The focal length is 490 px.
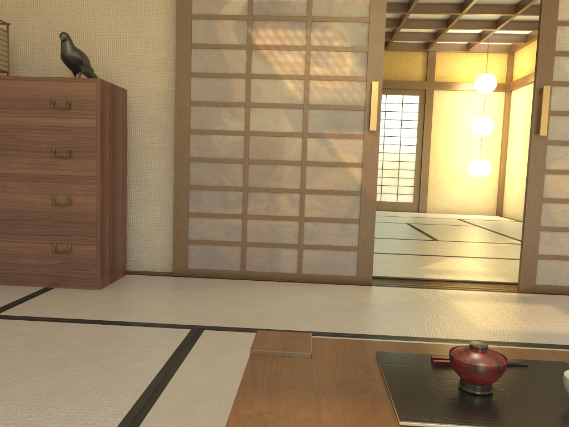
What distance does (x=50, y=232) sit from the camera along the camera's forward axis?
2811mm

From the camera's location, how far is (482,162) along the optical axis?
27.3 feet

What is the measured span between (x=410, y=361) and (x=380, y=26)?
8.33 ft

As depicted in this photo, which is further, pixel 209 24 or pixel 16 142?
pixel 209 24

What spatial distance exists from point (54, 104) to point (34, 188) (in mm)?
487

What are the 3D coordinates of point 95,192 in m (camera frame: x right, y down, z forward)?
(-1.06, -0.12, 2.77)

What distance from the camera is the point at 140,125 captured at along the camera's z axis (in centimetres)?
332

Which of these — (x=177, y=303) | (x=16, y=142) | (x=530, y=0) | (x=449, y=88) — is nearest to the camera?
(x=177, y=303)

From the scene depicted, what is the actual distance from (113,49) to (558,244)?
3.15 m

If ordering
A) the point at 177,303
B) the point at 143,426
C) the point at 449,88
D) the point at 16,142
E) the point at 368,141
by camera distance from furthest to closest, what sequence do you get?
the point at 449,88 → the point at 368,141 → the point at 16,142 → the point at 177,303 → the point at 143,426

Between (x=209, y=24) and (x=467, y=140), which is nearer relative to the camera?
(x=209, y=24)

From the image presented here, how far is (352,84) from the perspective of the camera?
311 centimetres

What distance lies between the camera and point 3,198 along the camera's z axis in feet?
9.22

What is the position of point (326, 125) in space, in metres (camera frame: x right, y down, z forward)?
(0.27, -0.56, 3.15)

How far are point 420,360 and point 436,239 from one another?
4674mm

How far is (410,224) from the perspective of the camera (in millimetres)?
6888

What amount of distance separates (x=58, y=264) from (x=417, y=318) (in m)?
2.01

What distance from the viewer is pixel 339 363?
3.31 feet

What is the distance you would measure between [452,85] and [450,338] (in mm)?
7527

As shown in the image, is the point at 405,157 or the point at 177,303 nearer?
the point at 177,303

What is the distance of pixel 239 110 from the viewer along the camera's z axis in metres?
3.17

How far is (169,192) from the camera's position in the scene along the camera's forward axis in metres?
3.35

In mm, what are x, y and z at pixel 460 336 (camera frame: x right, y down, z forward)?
(800, 558, 2235)
